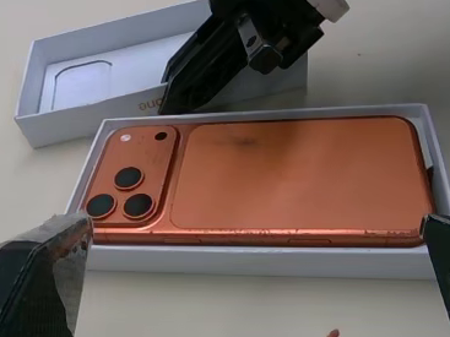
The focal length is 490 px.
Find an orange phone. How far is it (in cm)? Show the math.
Location: (321, 181)
Edges: (90, 181), (428, 181)
Apparent size = 428 − 90 = 338 px
True size ≈ 15.5 cm
Depth = focal length × true size ÷ apparent size = 490 × 15.5 ÷ 338 = 22.5 cm
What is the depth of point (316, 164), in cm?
21.8
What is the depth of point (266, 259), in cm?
19.9
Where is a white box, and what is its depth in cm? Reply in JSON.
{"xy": [229, 257], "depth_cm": 20.3}
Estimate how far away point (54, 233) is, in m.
0.086
